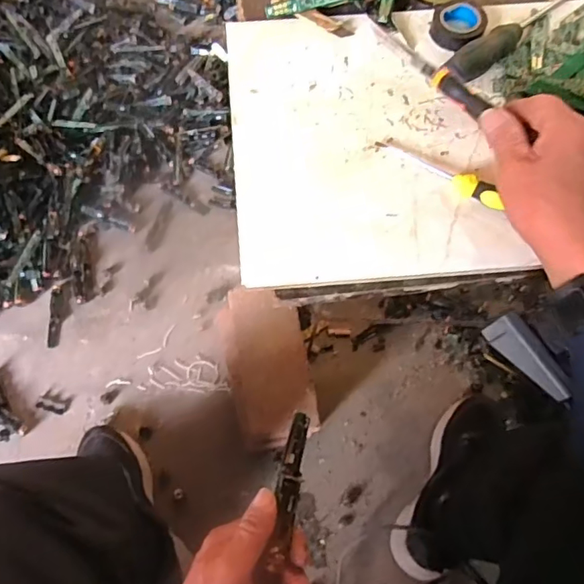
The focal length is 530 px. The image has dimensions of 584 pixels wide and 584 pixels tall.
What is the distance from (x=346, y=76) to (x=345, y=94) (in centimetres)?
2.2

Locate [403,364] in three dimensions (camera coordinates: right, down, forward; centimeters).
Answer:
(17.4, 11.3, 84.5)

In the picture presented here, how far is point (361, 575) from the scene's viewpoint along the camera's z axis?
732 mm

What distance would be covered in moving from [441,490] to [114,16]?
103.5 cm

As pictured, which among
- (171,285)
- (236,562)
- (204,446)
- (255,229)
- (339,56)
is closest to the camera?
(236,562)

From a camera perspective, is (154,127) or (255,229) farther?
(154,127)

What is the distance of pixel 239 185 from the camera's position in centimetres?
44.4

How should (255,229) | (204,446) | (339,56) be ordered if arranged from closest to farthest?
(255,229) → (339,56) → (204,446)

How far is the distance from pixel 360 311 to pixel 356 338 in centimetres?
4.6

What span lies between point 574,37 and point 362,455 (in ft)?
1.92

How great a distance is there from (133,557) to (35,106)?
2.499ft

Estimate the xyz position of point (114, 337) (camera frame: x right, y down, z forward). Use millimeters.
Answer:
(-287, 74, 847)

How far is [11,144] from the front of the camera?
865mm

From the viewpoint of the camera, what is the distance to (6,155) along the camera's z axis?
0.85m

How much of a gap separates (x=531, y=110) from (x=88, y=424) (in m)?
0.71

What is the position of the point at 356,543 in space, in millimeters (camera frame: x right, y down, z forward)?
(87, 344, 744)

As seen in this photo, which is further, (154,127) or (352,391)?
(154,127)

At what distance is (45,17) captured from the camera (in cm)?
103.6

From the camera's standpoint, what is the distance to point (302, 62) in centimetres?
49.8

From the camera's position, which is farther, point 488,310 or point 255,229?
point 488,310

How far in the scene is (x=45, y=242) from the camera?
34.23 inches

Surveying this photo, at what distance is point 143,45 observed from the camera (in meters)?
1.01

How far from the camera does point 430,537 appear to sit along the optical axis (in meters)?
0.68
